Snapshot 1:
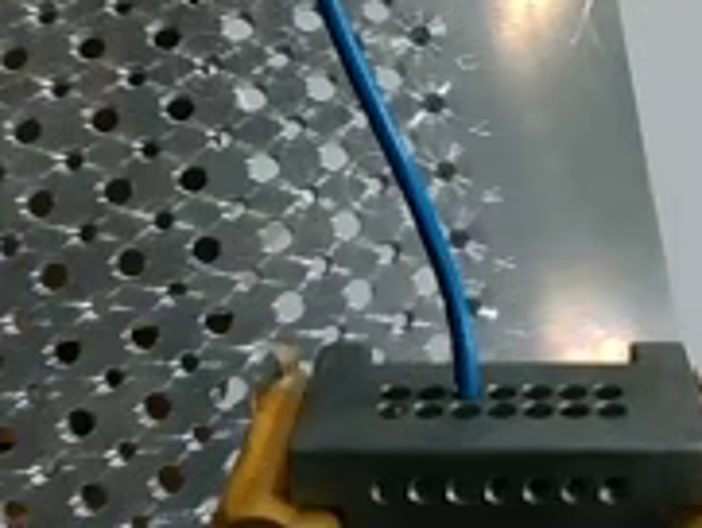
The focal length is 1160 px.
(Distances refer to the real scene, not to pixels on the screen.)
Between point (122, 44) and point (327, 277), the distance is 8.4 centimetres.
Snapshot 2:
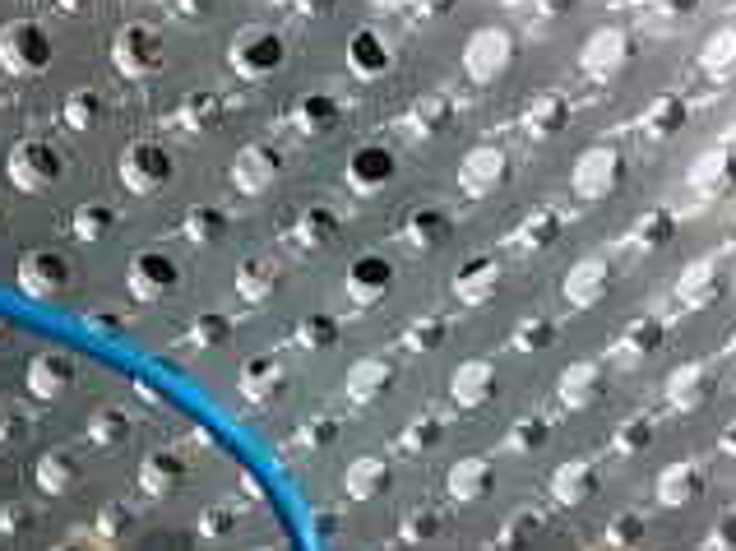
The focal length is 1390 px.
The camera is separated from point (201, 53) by 24.5 centimetres.
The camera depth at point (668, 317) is 25.7 centimetres.
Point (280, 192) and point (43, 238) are 4.4 centimetres apart.
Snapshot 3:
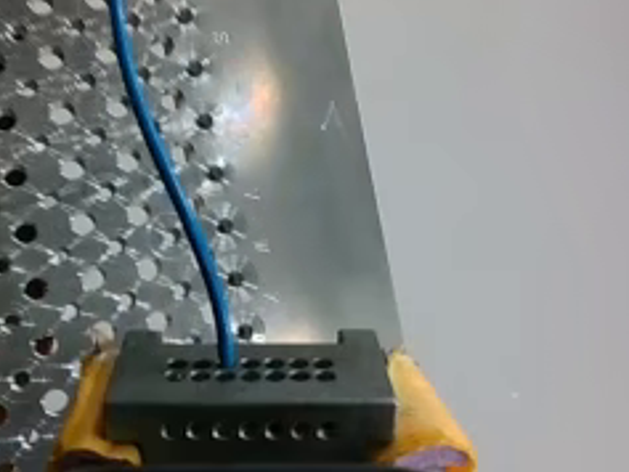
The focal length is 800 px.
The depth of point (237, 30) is 30.3 centimetres.
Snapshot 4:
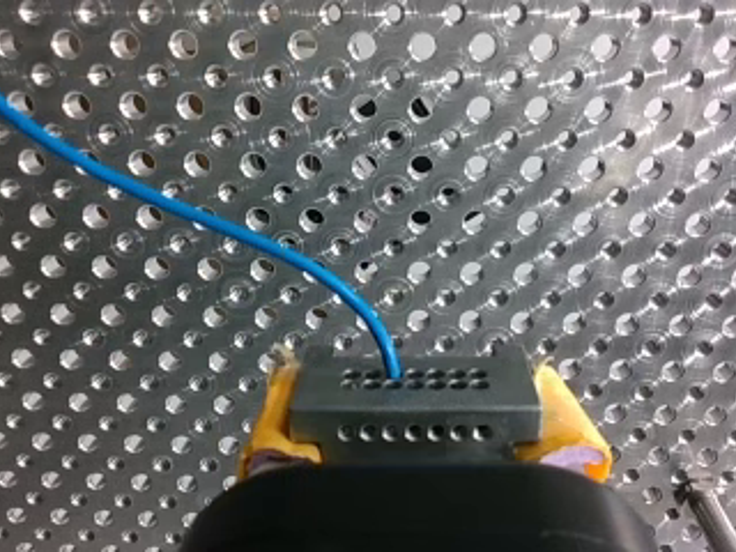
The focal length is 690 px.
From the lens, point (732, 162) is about 23.7 centimetres away.
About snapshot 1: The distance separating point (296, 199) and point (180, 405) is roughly 6.5 centimetres.
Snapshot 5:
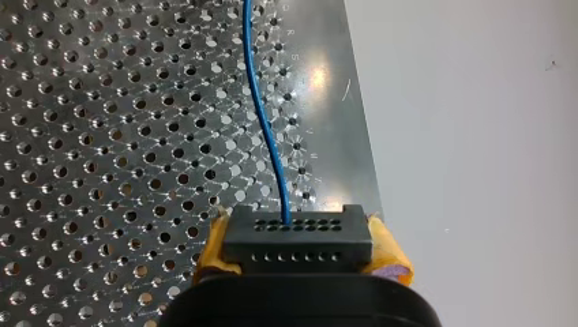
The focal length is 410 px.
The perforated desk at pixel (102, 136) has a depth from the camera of 29.5 centimetres.
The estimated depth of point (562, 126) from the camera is 38.5 centimetres.
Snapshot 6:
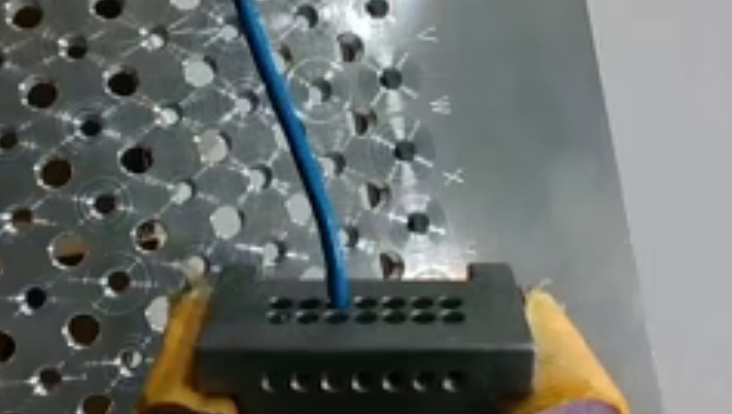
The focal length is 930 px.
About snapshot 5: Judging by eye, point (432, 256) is 35.2 centimetres from the camera.
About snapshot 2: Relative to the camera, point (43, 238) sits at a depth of 25.4 centimetres.
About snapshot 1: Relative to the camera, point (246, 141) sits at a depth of 33.0 centimetres.
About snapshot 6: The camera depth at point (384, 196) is 25.0 centimetres.
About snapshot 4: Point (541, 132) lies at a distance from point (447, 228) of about 4.7 centimetres.
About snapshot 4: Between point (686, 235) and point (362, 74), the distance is 13.0 centimetres.
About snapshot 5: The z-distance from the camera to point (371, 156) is 33.6 centimetres.
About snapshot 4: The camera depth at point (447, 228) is 25.5 centimetres.
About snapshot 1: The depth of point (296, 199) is 33.2 centimetres.
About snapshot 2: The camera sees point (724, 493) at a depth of 26.7 centimetres.
